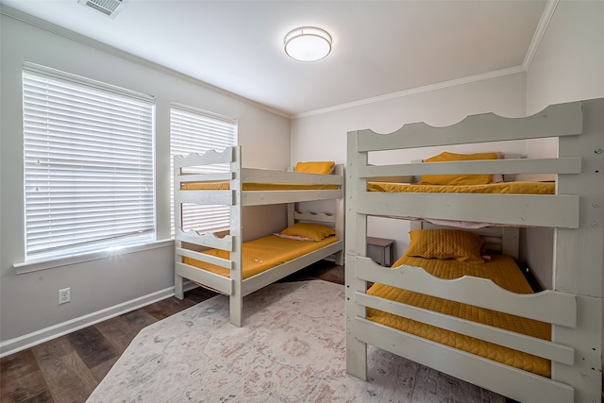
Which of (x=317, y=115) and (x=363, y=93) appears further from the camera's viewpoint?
(x=317, y=115)

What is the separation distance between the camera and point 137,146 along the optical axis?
2.36m

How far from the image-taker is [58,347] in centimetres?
175

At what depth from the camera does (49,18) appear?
1773 millimetres

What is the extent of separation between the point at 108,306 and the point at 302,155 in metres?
3.02

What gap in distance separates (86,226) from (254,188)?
141cm

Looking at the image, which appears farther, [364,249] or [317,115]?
[317,115]

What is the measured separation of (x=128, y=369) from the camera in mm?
1539

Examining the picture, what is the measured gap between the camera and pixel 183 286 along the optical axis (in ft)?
8.56

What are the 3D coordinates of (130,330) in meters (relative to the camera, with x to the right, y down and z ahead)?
(-1.35, 1.02, 1.96)

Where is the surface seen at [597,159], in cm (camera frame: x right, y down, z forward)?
(104, -15, 88)

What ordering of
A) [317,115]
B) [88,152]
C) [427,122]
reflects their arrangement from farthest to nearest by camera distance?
[317,115] → [427,122] → [88,152]

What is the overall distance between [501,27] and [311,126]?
8.08 ft

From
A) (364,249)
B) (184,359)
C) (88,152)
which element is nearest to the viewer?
(364,249)

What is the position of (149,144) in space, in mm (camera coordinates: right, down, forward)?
(-1504, -559, 2447)

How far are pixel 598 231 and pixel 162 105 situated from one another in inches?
123

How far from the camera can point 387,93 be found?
3166 millimetres

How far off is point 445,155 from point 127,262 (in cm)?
332

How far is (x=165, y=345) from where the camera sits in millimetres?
1766

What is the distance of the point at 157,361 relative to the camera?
1.61m

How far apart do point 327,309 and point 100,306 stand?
1.94 metres

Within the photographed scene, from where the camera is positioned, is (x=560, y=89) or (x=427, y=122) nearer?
(x=560, y=89)

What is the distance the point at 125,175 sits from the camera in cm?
227
